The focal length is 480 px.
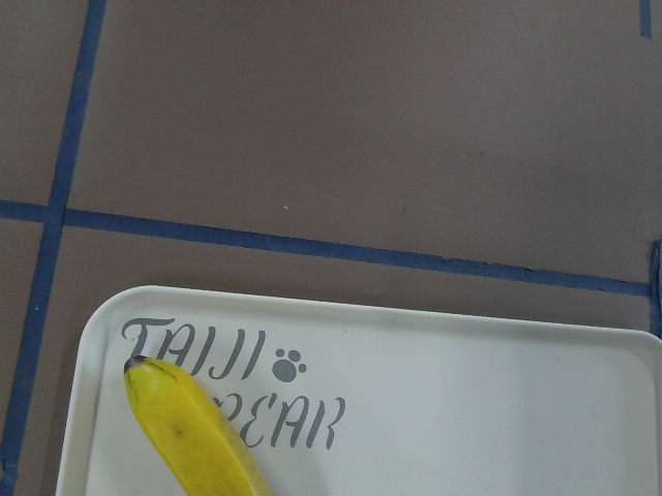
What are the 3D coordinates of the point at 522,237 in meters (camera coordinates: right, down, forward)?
(0.131, -0.009, 0.331)

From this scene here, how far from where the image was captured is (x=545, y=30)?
362 mm

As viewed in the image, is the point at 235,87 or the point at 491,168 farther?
the point at 491,168

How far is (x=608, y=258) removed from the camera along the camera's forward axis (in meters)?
0.343

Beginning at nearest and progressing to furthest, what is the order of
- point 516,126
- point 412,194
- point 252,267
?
point 252,267 → point 412,194 → point 516,126

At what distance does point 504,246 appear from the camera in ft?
1.070

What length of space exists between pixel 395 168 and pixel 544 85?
13.8 cm

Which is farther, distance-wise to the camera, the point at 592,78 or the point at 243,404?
the point at 592,78

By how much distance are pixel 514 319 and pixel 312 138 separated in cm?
17.5

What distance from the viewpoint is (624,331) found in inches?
12.84

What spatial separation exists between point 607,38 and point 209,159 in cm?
32.1

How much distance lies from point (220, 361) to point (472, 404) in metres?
0.157

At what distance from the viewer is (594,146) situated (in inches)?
13.99

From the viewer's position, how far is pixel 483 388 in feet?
1.001

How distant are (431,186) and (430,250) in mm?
44

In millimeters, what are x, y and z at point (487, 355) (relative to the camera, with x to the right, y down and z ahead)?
(100, 68, 309)

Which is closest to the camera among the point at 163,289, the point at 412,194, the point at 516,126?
the point at 163,289

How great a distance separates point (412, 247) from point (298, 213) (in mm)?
77

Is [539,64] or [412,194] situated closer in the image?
[412,194]

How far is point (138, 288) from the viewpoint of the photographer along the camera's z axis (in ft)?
0.854

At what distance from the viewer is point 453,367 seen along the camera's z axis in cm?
30.3

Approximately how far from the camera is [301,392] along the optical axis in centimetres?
28.0

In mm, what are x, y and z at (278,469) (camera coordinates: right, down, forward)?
(-30, 123, 270)
